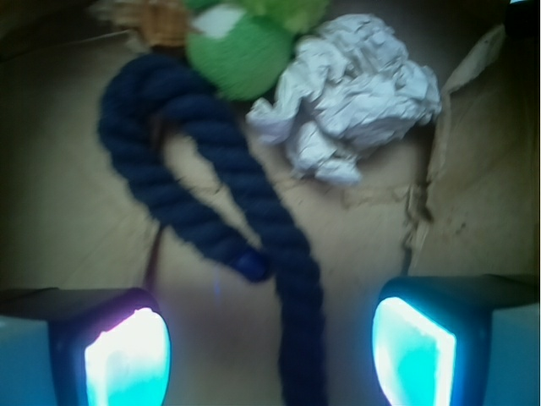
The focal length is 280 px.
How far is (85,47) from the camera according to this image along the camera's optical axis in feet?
0.405

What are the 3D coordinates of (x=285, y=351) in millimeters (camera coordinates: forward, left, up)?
(104, -11, -55)

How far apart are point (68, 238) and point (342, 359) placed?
12.3cm

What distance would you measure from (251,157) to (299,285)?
5.1 cm

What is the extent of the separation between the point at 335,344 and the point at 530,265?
0.274 ft

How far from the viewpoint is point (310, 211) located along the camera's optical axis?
109mm

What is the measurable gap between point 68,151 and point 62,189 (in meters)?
0.017

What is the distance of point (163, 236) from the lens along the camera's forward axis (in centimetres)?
11.4

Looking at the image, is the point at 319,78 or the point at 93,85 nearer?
the point at 319,78

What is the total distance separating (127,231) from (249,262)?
53 mm

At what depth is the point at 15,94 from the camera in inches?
4.97

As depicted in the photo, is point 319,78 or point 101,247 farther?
point 101,247

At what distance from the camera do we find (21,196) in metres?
0.121

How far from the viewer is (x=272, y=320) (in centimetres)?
10.8

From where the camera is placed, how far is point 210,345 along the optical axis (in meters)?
0.109

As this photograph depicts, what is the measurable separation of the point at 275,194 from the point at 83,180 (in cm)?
8.5

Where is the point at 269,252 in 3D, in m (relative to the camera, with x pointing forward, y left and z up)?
(0.105, -0.005, -0.017)

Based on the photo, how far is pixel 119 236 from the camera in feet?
0.378

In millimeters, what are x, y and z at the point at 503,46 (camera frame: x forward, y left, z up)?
(100, -101, 66)

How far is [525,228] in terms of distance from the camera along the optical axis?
10.0cm
